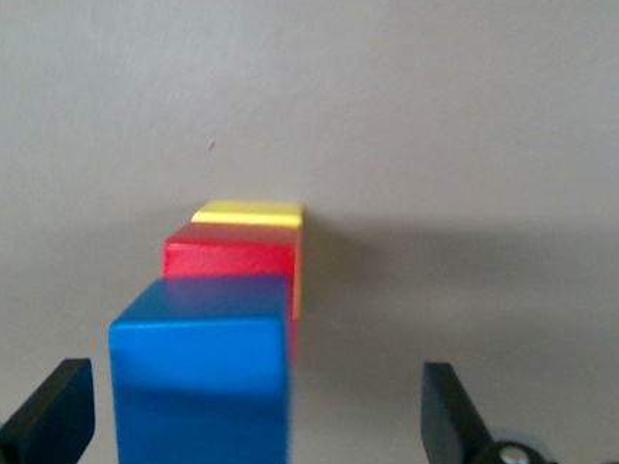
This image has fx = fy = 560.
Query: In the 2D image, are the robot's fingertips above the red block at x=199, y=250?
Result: no
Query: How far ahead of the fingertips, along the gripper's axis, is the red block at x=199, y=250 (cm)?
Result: 4.6 cm
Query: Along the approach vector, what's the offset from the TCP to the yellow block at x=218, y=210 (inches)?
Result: 4.3 in
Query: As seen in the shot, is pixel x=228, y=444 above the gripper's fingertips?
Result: no
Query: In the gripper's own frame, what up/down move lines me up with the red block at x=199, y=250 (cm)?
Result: up: 2.7 cm
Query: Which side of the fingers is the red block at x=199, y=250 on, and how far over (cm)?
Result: left: 2.6 cm
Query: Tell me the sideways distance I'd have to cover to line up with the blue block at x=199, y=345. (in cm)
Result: left: 1.6 cm
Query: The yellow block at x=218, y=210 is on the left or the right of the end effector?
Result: left
